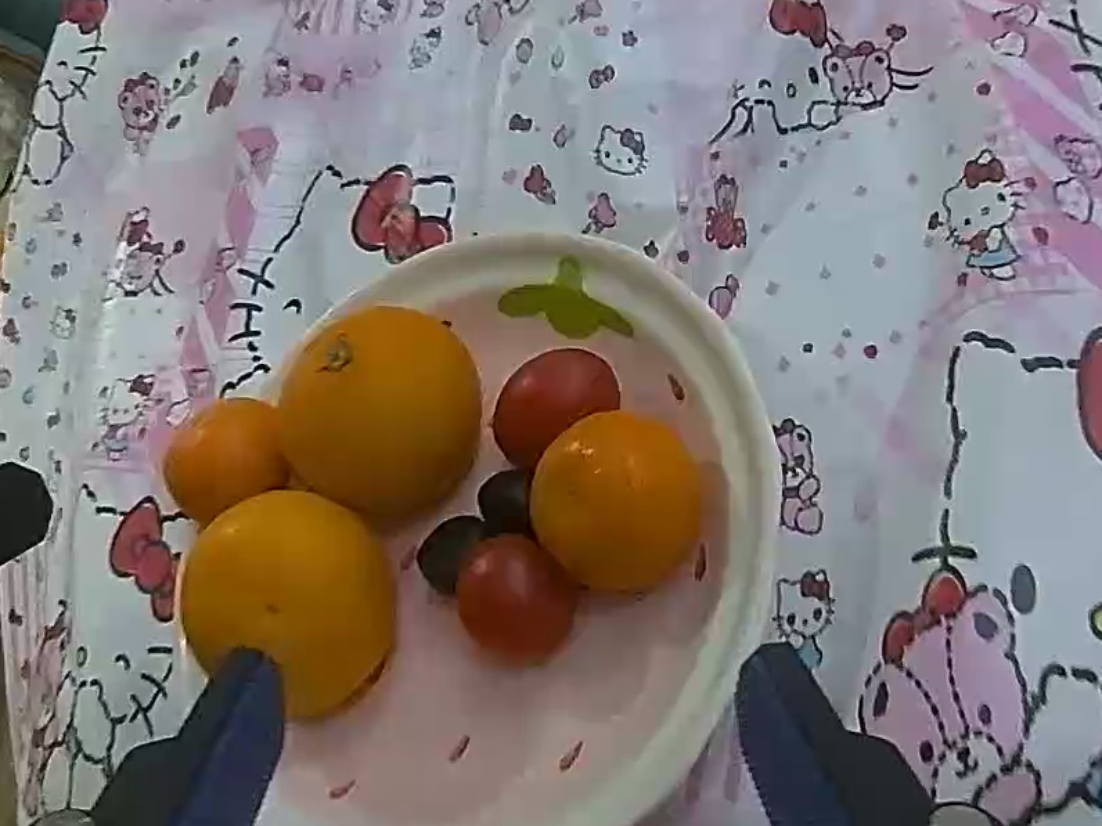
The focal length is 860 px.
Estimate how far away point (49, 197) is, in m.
0.415
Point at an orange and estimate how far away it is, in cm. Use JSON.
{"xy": [285, 574], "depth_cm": 22.2}
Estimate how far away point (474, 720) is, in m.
0.230
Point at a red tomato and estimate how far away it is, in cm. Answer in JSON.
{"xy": [555, 388], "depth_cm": 22.8}
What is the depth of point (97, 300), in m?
0.388
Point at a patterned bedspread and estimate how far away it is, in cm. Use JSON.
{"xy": [1101, 6], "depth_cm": 18.4}
